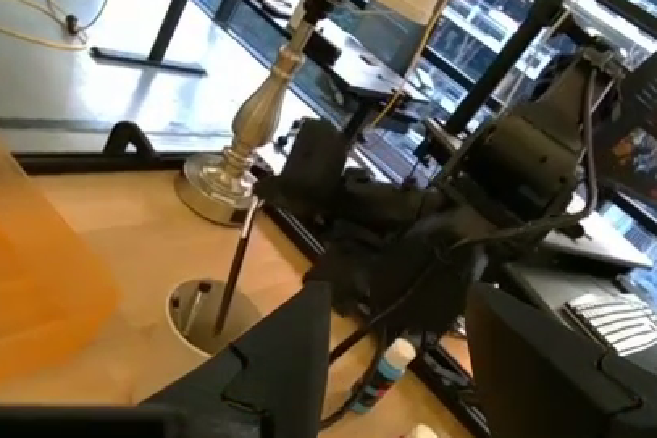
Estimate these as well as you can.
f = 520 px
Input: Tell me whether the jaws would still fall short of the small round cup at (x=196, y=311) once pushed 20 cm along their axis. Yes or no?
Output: Yes.
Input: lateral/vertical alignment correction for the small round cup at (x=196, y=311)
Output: Needs 14.1 cm left and 17.3 cm down to point at the small round cup at (x=196, y=311).
